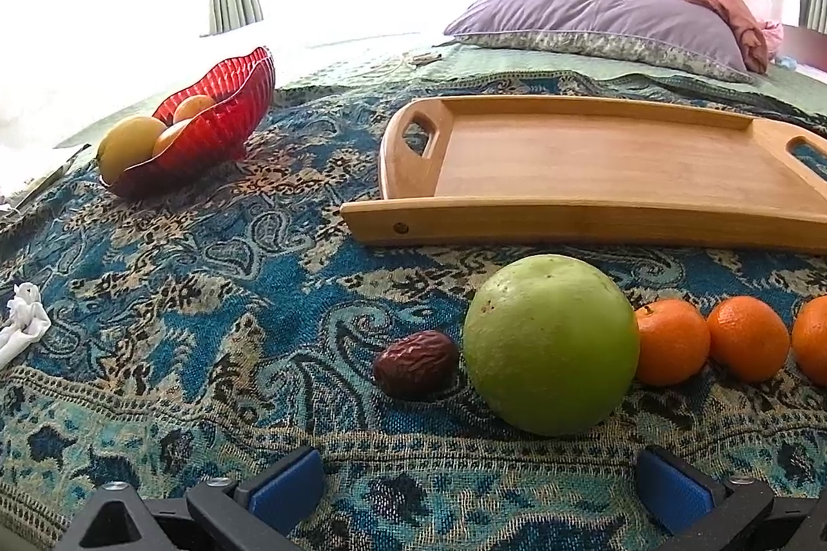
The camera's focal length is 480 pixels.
Suppose the green fruit at pixel (x=551, y=336) slid a tiny bit left within the picture. Would its on-screen distance from the yellow fruit at pixel (x=125, y=147) grow?

No.

If this photo were flipped top to bottom, which half would the yellow fruit at pixel (x=125, y=147) appear in, left or right?

Left.

Viewed in portrait after a clockwise quarter-turn, does the green fruit at pixel (x=551, y=336) lie toward the bottom or top?

Bottom.

Is the purple pillow at pixel (x=580, y=7) lost if only the right half of the frame is kept?

No.

Is the purple pillow at pixel (x=580, y=7)'s pixel x-coordinate greater than half the image width?

Yes.

